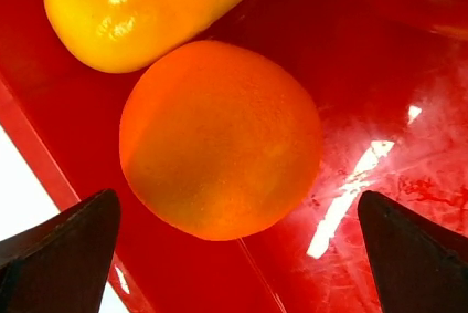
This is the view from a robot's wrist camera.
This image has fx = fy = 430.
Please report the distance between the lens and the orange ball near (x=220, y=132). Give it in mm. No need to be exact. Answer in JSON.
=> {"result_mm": 135}
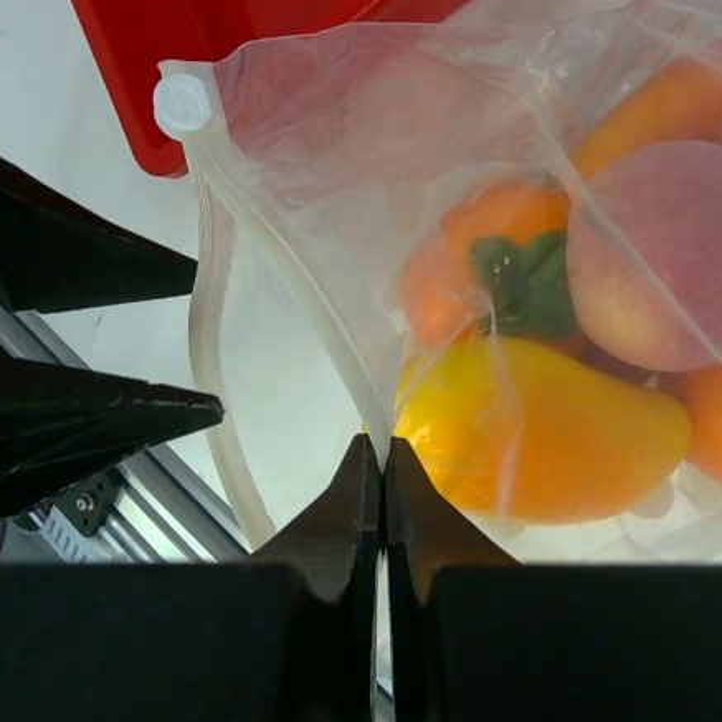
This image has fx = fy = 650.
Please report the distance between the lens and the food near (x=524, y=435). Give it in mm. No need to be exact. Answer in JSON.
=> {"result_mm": 211}
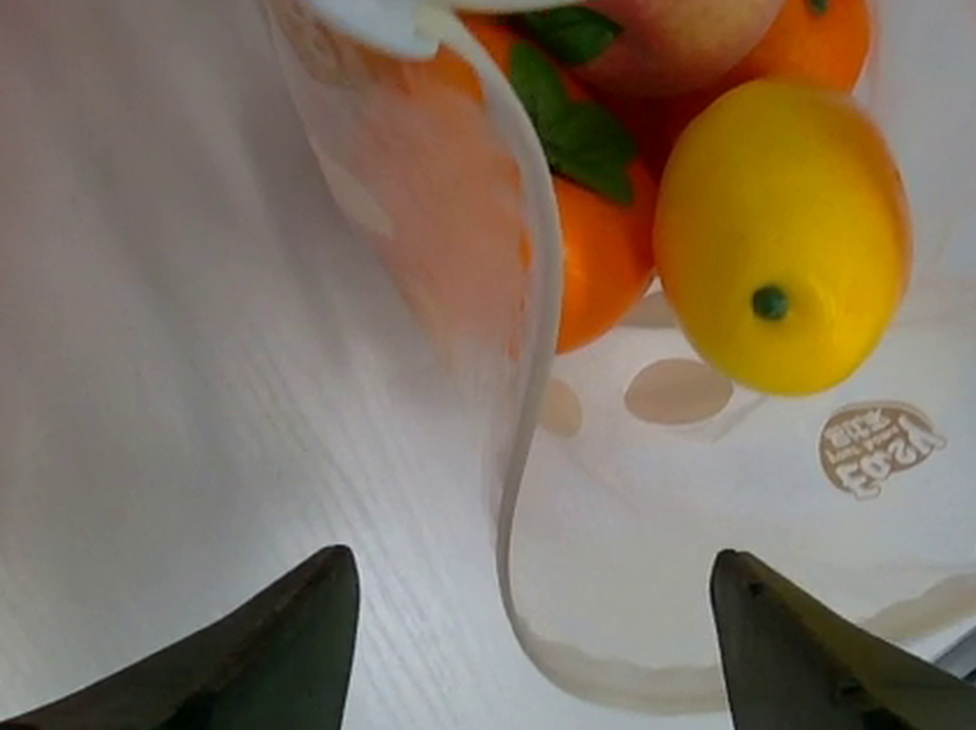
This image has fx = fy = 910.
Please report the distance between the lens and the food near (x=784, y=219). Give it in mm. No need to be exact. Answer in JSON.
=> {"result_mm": 181}
